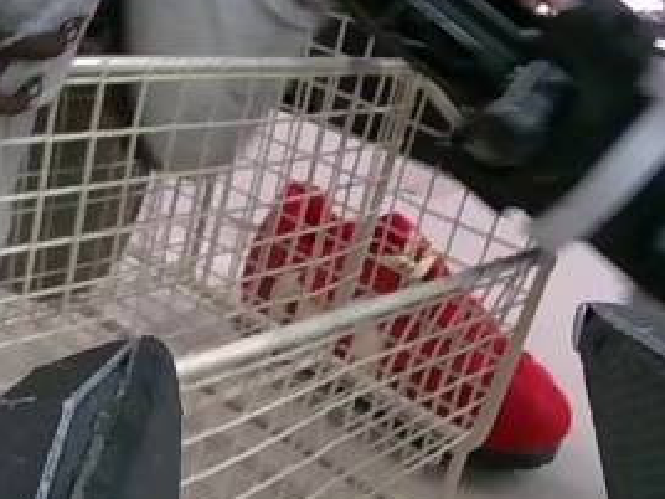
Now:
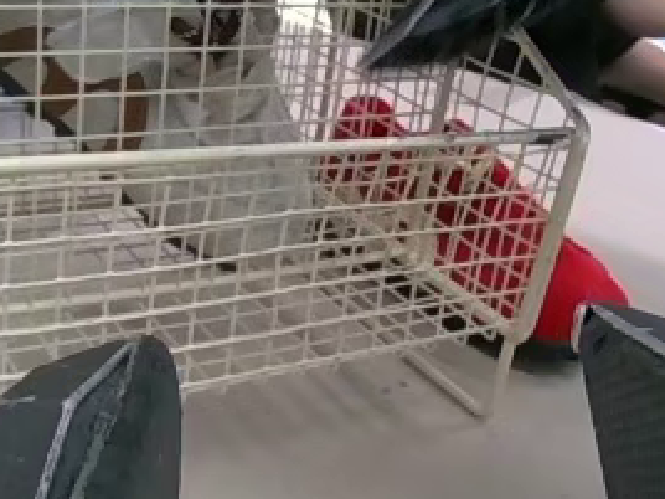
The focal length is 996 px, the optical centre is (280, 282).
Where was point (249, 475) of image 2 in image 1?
out of view
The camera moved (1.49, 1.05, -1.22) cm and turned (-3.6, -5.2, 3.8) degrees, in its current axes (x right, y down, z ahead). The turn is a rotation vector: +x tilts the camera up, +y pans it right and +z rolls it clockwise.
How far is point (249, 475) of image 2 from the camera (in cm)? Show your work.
Match in image 1: out of view, so can't triangulate
Depth by eye ≈ 29.9 cm
